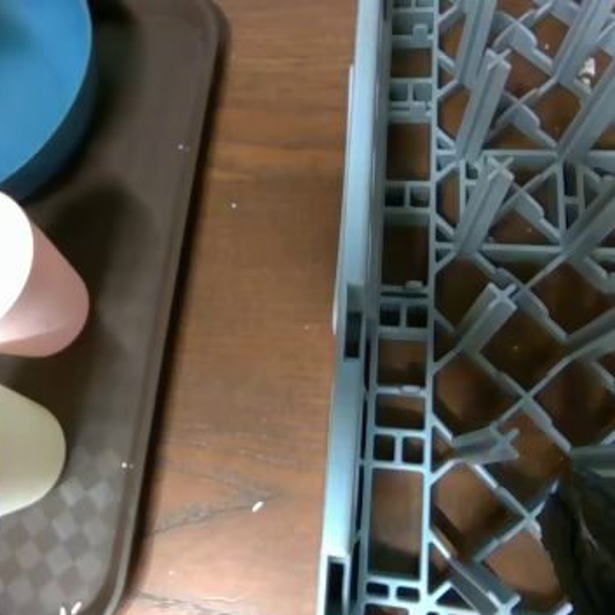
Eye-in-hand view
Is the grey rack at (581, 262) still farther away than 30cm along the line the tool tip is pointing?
no
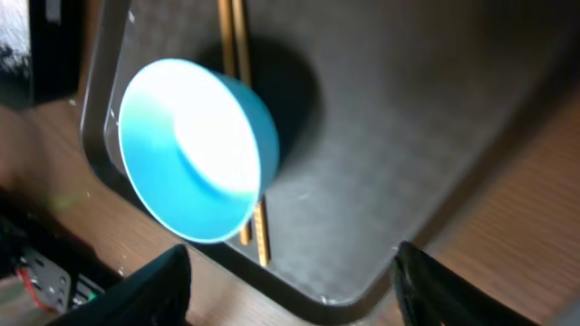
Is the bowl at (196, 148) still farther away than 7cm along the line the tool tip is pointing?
yes
